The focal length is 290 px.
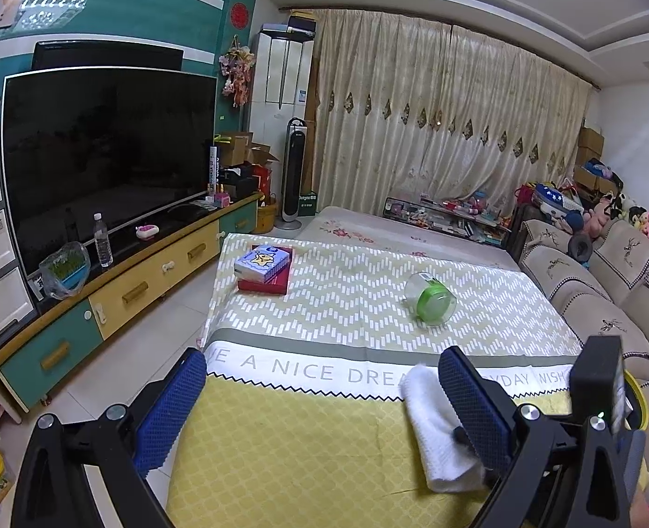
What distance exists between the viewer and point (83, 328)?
822mm

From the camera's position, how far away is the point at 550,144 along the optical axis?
2.078 meters

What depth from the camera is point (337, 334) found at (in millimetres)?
339

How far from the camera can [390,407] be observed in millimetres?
252

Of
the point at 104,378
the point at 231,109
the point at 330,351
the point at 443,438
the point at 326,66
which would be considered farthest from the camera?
the point at 326,66

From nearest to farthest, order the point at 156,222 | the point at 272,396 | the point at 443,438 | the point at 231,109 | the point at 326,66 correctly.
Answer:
1. the point at 443,438
2. the point at 272,396
3. the point at 156,222
4. the point at 231,109
5. the point at 326,66

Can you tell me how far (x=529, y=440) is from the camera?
4.9 cm

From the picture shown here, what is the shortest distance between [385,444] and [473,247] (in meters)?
2.385

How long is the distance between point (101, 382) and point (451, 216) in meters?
2.855

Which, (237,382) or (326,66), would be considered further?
(326,66)

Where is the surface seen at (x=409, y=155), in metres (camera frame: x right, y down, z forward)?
(0.863, -1.100, 2.696)

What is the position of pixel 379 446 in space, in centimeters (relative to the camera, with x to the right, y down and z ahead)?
(4.9, 15.9, 21.1)

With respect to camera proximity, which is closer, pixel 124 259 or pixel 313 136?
pixel 124 259

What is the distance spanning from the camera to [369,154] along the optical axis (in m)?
2.719

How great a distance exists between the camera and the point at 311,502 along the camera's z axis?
0.527 feet

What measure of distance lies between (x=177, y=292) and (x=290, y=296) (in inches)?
52.24

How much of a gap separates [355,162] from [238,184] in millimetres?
1348

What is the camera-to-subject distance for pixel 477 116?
2265 millimetres

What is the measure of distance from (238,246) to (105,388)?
0.983 metres

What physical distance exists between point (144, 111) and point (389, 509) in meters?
1.734

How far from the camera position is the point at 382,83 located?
237.1cm

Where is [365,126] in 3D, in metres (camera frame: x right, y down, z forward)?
(0.408, -1.361, 2.603)
